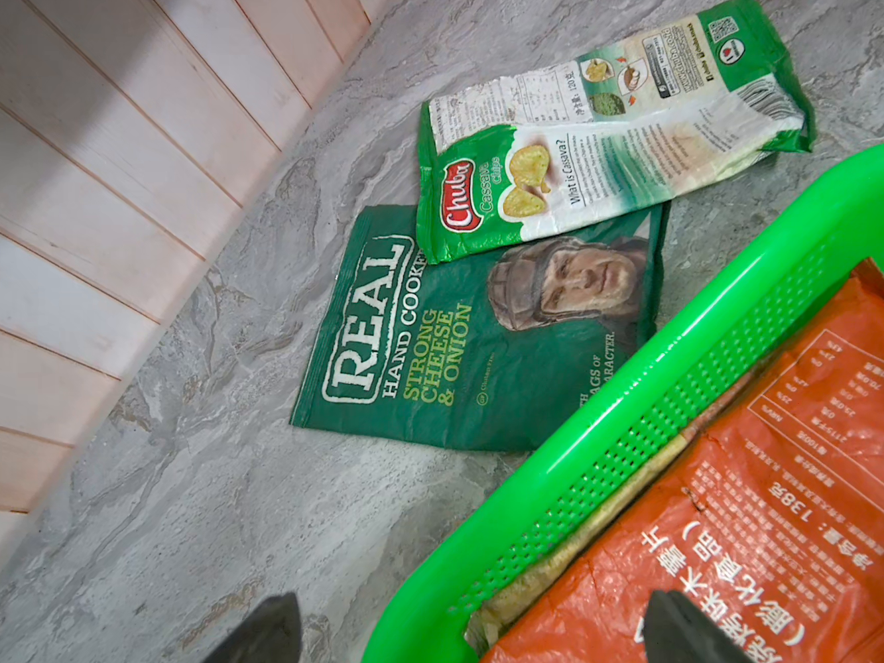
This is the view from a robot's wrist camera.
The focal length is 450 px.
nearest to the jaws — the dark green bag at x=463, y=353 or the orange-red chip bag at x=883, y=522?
orange-red chip bag
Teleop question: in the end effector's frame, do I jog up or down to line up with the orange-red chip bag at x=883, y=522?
down
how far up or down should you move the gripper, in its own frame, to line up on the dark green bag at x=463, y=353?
down 5.5 cm
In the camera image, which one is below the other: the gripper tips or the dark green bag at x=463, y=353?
the gripper tips
